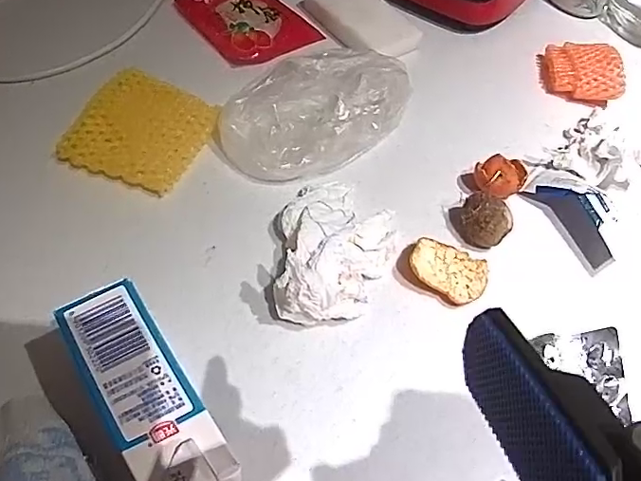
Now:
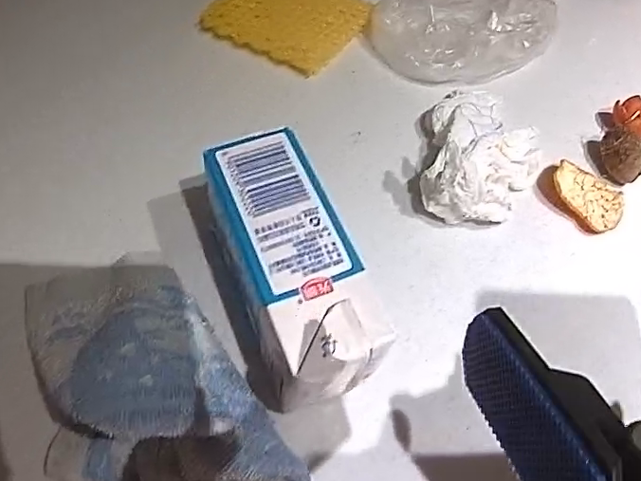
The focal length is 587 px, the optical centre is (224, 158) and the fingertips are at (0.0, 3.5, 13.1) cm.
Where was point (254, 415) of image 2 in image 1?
out of view
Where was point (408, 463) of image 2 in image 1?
out of view
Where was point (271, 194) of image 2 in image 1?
[115, 348]
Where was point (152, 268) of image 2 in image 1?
[32, 412]
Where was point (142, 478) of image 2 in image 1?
out of view
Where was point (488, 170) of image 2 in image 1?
[340, 269]
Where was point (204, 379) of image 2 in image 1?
out of view
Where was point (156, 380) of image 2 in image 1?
out of view
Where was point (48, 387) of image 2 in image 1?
out of view
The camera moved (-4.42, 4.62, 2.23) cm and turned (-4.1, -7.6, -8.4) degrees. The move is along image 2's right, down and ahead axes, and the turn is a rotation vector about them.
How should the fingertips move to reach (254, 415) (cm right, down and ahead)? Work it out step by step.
Match in image 1: out of view, so can't triangulate
Depth: about 21.0 cm
Right of the camera: about 1.2 cm
Down from the camera: about 9.8 cm
From the fingertips = (right, down, depth) - fingertips = (1.2, 9.8, 21.0) - (0.0, 3.5, 13.1) = (1.2, 6.3, 7.9) cm
Would the fingertips close on that exact spot? no
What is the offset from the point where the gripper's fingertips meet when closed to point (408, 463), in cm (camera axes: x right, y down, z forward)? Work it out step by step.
Match in image 1: out of view, so can't triangulate
Depth: about 22.4 cm
Right of the camera: about 8.1 cm
Down from the camera: about 13.4 cm
From the fingertips = (right, down, depth) - fingertips = (8.1, 13.4, 22.4) - (0.0, 3.5, 13.1) = (8.1, 9.9, 9.3) cm
Would the fingertips close on that exact spot? no
